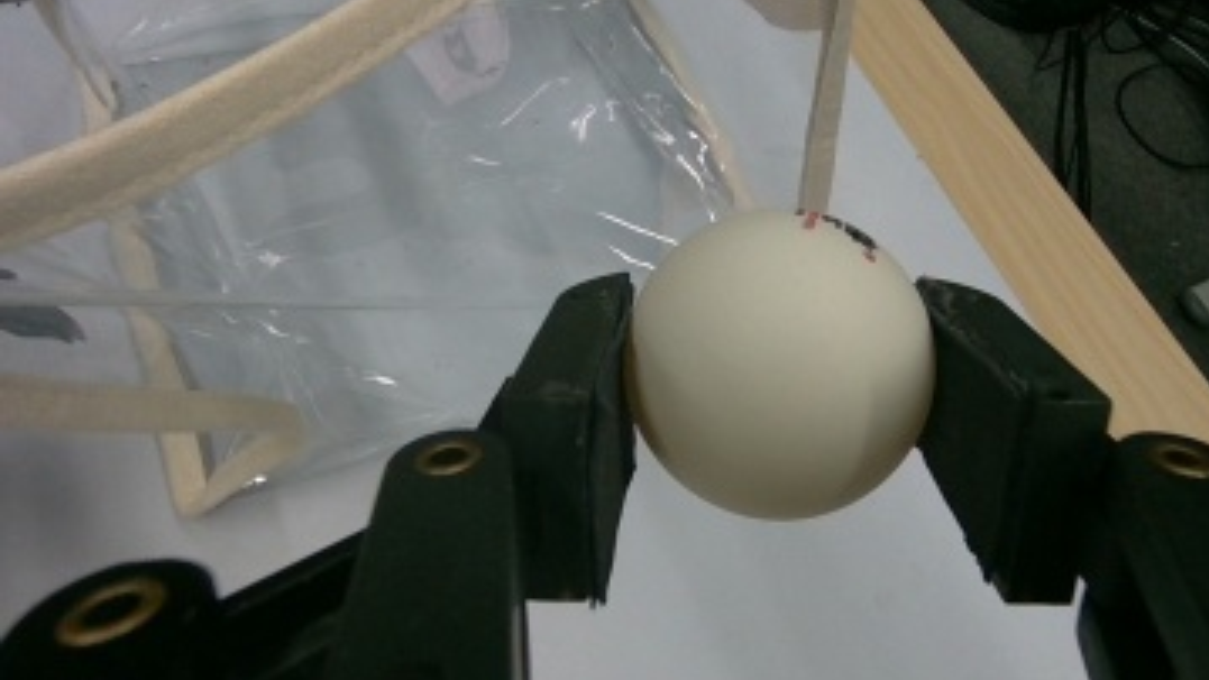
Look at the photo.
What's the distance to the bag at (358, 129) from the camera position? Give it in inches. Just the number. 12.8
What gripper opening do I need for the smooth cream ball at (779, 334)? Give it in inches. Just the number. 1.4
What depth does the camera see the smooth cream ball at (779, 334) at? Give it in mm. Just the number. 79
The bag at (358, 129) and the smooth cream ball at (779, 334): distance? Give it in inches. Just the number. 12.1
